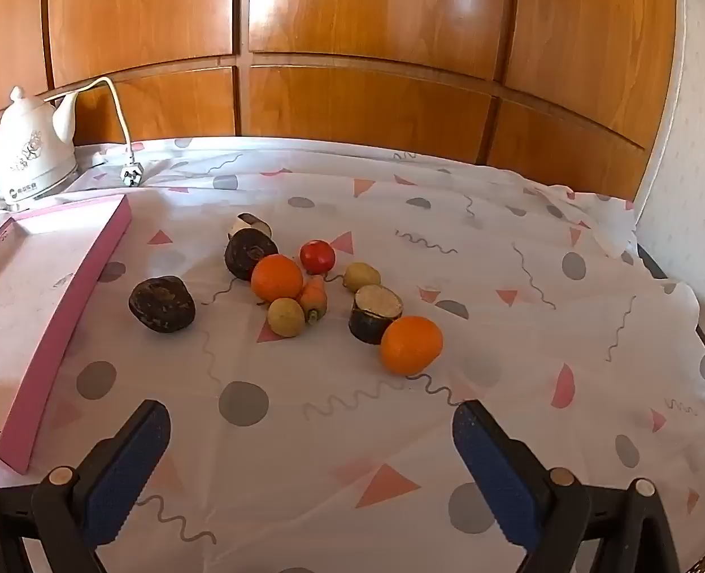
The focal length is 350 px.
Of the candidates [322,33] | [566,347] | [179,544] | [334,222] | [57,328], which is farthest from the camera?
[322,33]

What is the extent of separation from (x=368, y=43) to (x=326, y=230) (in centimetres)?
29.4

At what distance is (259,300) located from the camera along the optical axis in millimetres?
257

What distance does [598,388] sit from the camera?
222 mm

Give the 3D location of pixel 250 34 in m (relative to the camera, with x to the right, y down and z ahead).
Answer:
(-0.131, -0.360, 0.381)

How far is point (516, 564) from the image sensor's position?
0.125 metres

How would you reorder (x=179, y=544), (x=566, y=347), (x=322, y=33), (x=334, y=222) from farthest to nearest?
(x=322, y=33)
(x=334, y=222)
(x=566, y=347)
(x=179, y=544)

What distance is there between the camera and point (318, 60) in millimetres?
418

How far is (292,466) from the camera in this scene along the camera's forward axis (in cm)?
16.2

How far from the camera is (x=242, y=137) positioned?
18.42 inches

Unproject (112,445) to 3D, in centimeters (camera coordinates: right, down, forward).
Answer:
(-6.2, 4.2, 6.8)

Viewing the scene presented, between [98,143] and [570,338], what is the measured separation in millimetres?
730

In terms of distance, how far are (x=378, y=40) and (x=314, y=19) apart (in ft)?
0.306

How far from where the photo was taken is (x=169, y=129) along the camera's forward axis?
0.461m

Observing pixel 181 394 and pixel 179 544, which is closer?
pixel 179 544

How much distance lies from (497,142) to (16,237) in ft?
2.296

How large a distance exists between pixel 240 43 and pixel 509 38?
39.7 cm

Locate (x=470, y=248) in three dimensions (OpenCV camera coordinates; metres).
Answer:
(0.126, -0.041, 0.355)

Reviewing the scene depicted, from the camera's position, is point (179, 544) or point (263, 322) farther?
point (263, 322)

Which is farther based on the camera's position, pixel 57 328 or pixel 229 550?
pixel 57 328

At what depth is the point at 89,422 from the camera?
0.151m

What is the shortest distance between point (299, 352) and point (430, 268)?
15.8cm

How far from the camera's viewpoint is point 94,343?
0.195 metres
